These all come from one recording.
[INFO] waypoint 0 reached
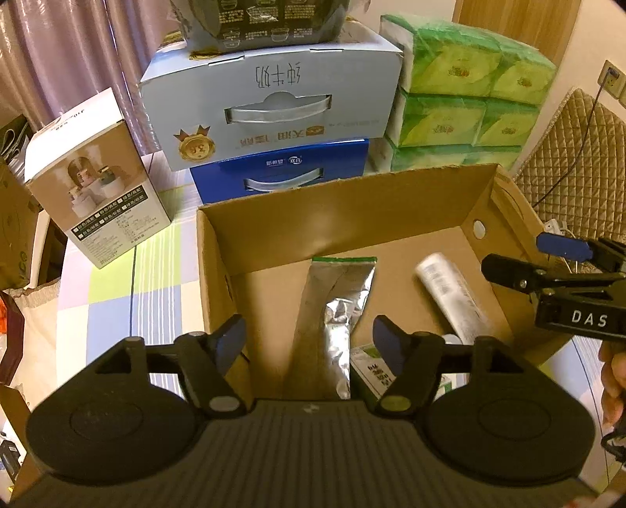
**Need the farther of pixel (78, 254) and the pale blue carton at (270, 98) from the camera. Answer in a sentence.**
Pixel (78, 254) is the farther one.

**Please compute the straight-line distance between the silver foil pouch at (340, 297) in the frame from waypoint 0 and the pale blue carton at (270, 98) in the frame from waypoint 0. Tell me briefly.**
About 21.2 centimeters apart.

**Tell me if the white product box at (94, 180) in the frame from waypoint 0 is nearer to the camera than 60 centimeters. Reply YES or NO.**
YES

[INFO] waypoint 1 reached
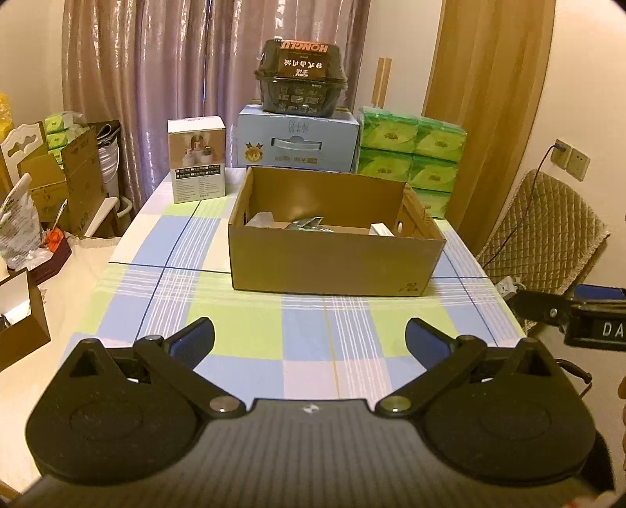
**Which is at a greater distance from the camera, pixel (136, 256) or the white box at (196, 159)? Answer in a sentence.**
My answer is the white box at (196, 159).

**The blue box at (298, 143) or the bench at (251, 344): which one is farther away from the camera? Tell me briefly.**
Probably the blue box.

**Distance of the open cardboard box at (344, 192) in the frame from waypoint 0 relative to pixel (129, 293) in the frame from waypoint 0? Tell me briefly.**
Looks like 29.4 centimeters.

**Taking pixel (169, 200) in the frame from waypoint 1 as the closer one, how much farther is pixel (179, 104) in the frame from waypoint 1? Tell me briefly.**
by 69.6 centimeters

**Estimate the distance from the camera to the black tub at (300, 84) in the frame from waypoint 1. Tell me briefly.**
54.9 centimeters or so.

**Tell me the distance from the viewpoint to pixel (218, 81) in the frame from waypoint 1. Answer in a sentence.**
It's 132.2 centimeters away.

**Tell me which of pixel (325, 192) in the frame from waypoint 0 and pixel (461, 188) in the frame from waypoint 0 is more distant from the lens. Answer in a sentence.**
It's pixel (461, 188) in the frame from waypoint 0.

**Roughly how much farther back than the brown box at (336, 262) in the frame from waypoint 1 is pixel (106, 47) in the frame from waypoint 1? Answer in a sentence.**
I'd say 60.6 centimeters.

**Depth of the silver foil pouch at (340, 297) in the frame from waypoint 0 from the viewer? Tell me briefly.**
About 27.5 centimeters from the camera.

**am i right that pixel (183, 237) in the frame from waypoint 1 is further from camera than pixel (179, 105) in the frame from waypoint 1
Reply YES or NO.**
NO

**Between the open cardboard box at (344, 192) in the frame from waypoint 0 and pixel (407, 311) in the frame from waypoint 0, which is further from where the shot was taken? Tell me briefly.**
Pixel (407, 311) in the frame from waypoint 0, I'd say.

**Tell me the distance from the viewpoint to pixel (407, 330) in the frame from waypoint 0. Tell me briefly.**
31.3 centimeters or so.

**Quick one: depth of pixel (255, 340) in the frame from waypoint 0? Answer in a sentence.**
It's about 30.4 centimeters away.

